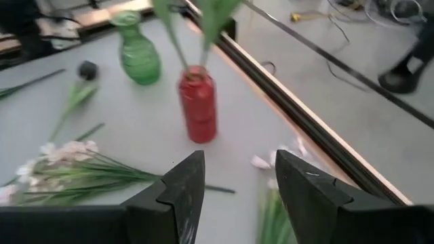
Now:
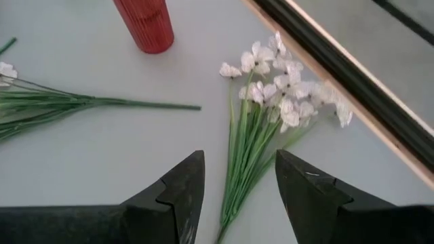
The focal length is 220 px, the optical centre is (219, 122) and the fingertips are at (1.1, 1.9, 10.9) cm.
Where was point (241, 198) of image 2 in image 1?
out of view
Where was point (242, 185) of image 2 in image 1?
out of view
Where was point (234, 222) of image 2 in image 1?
out of view
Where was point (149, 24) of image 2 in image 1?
[202, 124]
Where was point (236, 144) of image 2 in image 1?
[264, 228]
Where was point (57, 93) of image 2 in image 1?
[126, 168]
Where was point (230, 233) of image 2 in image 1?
out of view
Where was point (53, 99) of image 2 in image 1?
[122, 172]
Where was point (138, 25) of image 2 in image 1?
[194, 124]
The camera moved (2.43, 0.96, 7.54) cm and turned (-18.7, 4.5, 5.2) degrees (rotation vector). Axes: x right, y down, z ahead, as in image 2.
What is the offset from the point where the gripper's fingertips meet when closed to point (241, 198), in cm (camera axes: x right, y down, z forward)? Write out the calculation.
In image 1: out of view, so can't triangulate
Depth ≈ 23.1 cm
Right of the camera = (x - centre x) * depth / focal length = (241 - 219) * 23.1 / 220 = 2.3 cm
Down from the camera = (y - centre y) * depth / focal length = (198 - 122) * 23.1 / 220 = 8.0 cm
From the fingertips = (right, down, depth) - fingertips = (2.3, 8.0, 23.1) - (1.1, 1.9, 10.9) = (1.2, 6.1, 12.2) cm
Is that point where the fingertips would close? no
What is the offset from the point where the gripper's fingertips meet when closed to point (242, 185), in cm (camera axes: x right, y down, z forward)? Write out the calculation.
In image 1: out of view, so can't triangulate
Depth ≈ 23.0 cm
Right of the camera = (x - centre x) * depth / focal length = (242 - 219) * 23.0 / 220 = 2.4 cm
Down from the camera = (y - centre y) * depth / focal length = (185 - 122) * 23.0 / 220 = 6.6 cm
From the fingertips = (right, down, depth) - fingertips = (2.4, 6.6, 23.0) - (1.1, 1.9, 10.9) = (1.3, 4.7, 12.1) cm
Is that point where the fingertips would close? no
